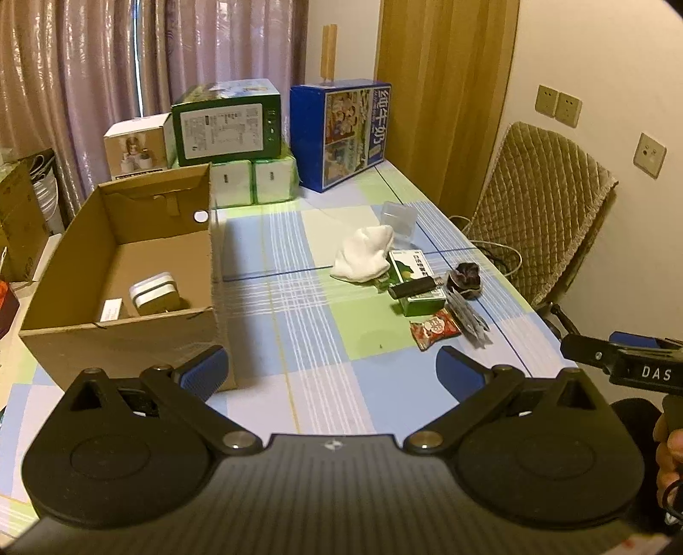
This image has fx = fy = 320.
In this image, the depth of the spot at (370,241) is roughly 471 mm.
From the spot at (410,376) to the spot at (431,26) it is 889 mm.
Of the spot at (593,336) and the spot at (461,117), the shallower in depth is the spot at (593,336).
